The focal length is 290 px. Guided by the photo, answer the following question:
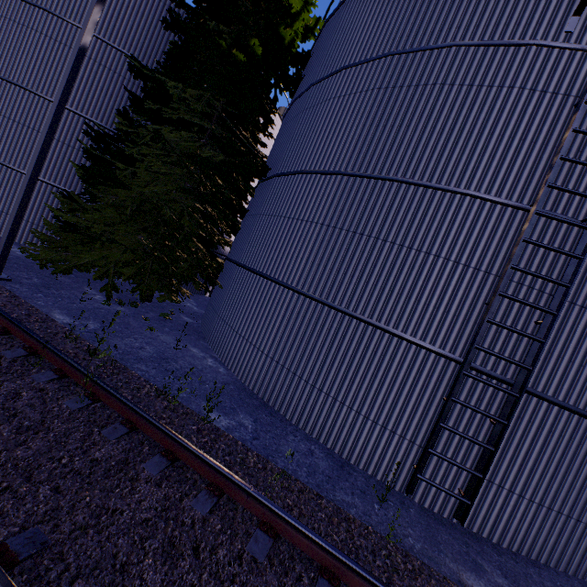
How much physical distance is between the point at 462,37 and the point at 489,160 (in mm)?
2930

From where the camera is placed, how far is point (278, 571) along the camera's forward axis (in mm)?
3002

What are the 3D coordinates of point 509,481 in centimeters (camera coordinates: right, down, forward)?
(393, 341, 534)

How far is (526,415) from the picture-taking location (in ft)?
17.5

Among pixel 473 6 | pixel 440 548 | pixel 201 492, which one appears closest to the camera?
pixel 201 492

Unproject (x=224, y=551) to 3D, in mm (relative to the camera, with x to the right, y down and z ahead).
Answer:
(-703, 2620, 2979)

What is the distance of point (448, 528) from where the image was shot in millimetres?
5176

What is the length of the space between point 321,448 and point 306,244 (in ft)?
15.3

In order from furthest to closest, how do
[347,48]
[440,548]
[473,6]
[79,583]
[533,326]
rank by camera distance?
1. [347,48]
2. [473,6]
3. [533,326]
4. [440,548]
5. [79,583]

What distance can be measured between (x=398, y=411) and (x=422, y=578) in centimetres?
248

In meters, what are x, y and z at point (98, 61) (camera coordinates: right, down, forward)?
(-7.98, -9.48, 12.02)

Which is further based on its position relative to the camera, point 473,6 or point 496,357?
point 473,6

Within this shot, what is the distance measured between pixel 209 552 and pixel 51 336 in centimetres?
509

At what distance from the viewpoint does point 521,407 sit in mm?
5340

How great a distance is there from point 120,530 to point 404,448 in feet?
16.0

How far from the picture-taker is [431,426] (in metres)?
5.62

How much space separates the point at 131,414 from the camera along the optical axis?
4266 millimetres

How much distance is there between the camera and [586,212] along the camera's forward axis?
17.3ft

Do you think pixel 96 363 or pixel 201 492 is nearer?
pixel 201 492

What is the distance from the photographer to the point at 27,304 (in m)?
6.85

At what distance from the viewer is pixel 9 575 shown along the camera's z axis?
2143 mm

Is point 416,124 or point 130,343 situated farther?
point 130,343

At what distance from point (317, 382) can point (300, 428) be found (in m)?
1.11
